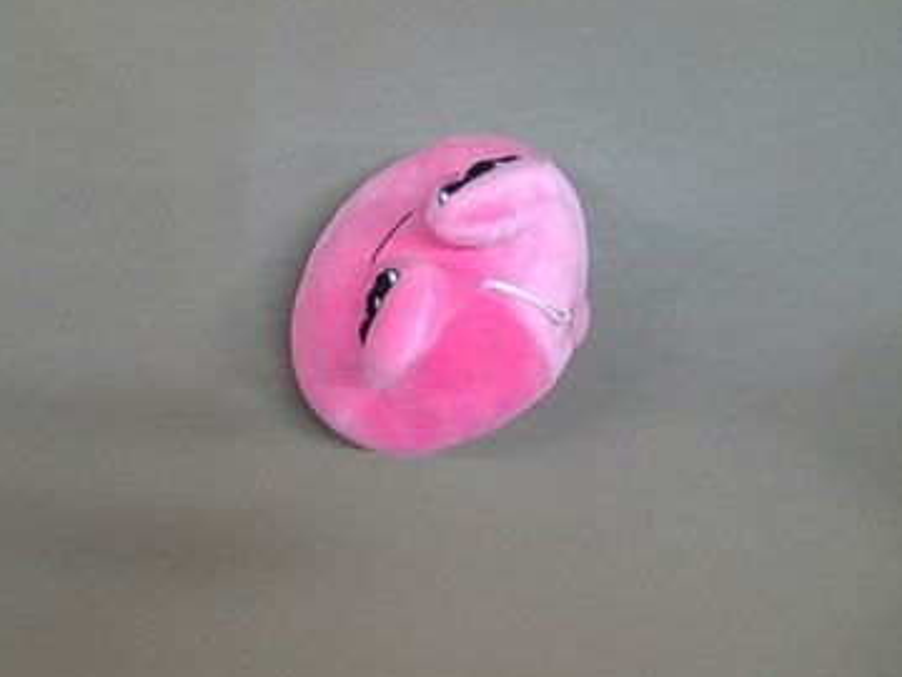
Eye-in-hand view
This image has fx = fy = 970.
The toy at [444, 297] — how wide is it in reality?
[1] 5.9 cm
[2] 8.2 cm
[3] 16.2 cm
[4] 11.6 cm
[3] 16.2 cm
